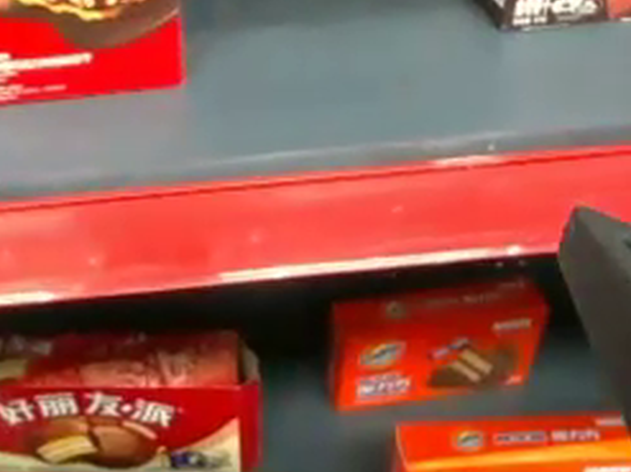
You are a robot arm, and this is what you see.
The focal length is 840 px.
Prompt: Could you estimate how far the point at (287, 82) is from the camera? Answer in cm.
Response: 36.6 cm.

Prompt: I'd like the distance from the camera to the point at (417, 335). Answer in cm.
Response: 71.0 cm.

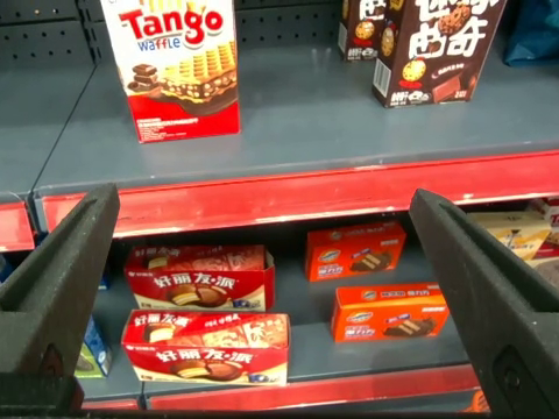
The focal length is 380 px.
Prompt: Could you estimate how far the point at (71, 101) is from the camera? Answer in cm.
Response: 41.9 cm.

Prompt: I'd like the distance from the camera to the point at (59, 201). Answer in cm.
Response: 29.5 cm.

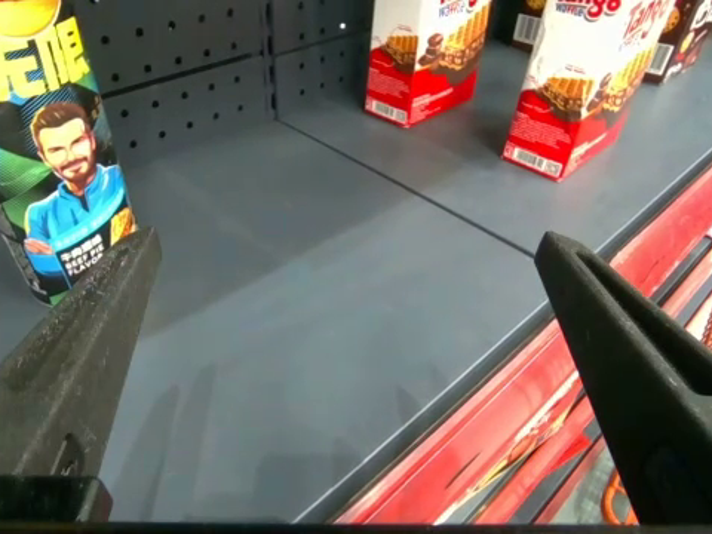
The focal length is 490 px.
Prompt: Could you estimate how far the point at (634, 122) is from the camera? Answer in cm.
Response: 41.9 cm.

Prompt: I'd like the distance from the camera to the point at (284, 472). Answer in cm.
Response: 17.9 cm.

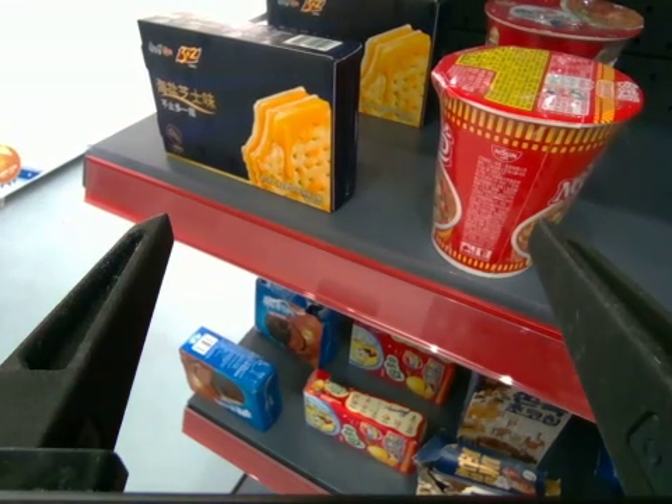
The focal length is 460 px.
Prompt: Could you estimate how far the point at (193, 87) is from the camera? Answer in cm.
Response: 32.6 cm.

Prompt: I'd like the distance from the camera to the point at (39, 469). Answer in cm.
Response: 6.2 cm.

